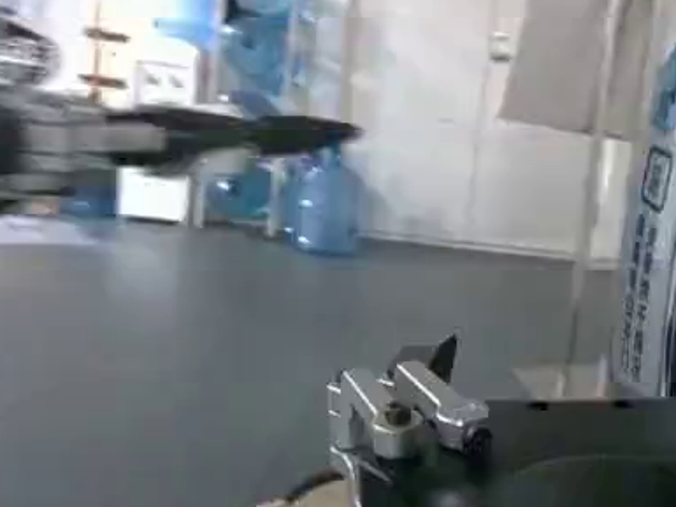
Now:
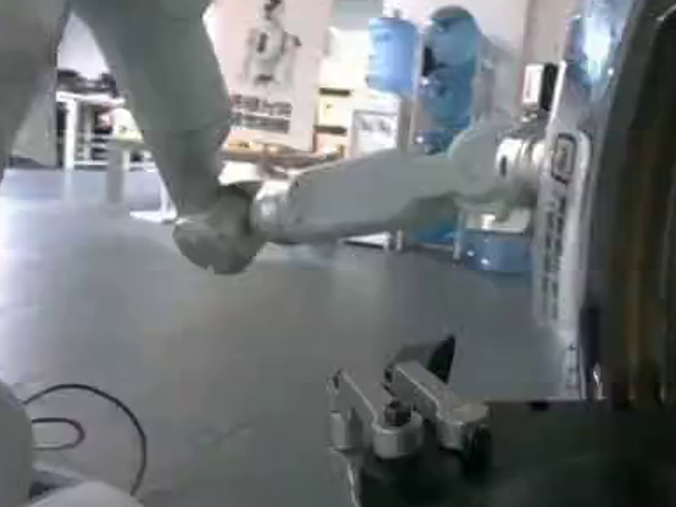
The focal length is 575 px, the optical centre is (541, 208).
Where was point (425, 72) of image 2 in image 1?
[228, 20]
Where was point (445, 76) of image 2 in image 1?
[253, 25]
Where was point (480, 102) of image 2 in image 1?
[297, 58]
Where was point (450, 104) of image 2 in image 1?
[261, 58]
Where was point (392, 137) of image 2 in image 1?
[187, 94]
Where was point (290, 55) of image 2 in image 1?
out of view
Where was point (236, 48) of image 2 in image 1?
out of view
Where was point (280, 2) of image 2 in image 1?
out of view
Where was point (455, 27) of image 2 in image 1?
out of view
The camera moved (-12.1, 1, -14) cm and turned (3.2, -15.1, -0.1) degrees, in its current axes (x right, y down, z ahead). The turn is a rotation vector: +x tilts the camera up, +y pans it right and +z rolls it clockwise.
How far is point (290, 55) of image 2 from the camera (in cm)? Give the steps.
Same point in image 1: out of view, so can't triangulate
Depth by eye: about 432.7 cm
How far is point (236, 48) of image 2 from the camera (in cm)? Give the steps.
Same point in image 1: out of view, so can't triangulate
Depth by eye: about 424.7 cm
